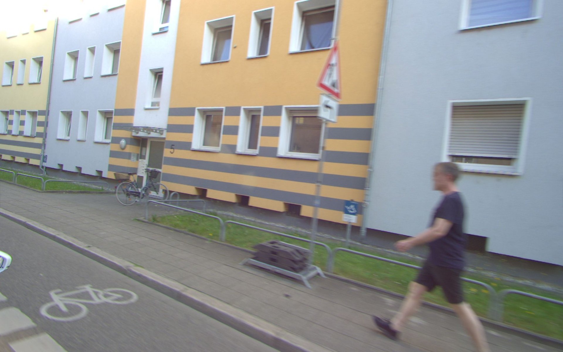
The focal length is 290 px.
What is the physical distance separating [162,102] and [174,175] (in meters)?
2.71

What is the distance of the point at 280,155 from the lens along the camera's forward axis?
790cm

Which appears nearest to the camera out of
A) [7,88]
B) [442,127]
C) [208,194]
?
[442,127]

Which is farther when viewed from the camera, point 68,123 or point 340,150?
point 68,123

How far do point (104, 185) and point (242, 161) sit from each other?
293 inches

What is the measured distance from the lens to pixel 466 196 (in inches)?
101

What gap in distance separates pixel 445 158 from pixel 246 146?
545 cm

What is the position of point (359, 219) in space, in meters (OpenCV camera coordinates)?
(1.82, 0.80, 6.81)

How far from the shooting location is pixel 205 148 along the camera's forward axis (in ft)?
32.2

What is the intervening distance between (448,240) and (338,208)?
14.6 ft

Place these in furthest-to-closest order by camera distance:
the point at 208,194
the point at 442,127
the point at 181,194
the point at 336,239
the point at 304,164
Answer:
1. the point at 181,194
2. the point at 208,194
3. the point at 304,164
4. the point at 336,239
5. the point at 442,127

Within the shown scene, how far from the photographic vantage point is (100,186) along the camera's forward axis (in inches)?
493

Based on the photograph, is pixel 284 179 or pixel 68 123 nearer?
pixel 284 179

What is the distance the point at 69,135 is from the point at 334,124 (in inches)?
562

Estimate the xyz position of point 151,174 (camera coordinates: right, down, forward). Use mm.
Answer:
(-4382, -303, 9630)

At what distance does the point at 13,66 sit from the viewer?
16.6 meters

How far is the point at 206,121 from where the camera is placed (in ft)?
32.8

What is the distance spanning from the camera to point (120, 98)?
11774mm

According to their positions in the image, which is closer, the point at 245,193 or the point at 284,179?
the point at 284,179

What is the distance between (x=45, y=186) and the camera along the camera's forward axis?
975 centimetres

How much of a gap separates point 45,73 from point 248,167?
14.1 metres

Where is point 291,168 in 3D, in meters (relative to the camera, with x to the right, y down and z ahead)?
(0.23, -0.40, 7.80)

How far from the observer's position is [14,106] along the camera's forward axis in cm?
1643
